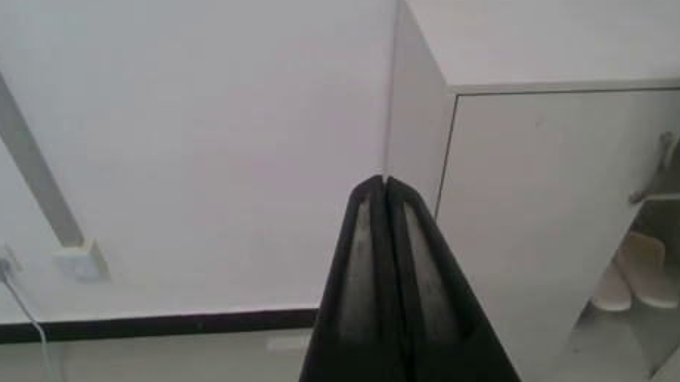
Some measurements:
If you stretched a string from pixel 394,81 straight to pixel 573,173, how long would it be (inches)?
Somewhere around 11.1 in.
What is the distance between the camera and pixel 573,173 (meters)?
Roughly 0.481 m from the viewpoint.
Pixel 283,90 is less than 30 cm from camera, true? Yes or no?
No.
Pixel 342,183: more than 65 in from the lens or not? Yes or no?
No.
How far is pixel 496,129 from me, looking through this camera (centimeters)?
The depth is 43.1 cm.
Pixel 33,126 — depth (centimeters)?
About 70.9 cm from the camera.
